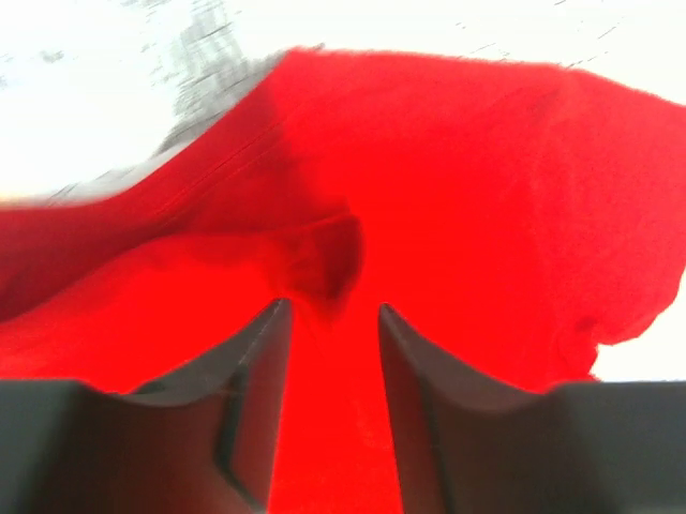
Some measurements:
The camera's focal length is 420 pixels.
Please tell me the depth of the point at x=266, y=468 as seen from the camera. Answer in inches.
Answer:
Roughly 4.4 inches
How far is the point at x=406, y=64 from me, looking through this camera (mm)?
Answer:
Roughly 175 millimeters
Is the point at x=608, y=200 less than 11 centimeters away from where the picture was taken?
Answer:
No
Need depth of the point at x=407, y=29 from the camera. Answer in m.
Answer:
Roughly 0.169 meters
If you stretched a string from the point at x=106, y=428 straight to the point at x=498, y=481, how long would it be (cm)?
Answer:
Roughly 4.5 centimeters
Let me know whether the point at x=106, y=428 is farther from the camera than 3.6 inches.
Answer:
No
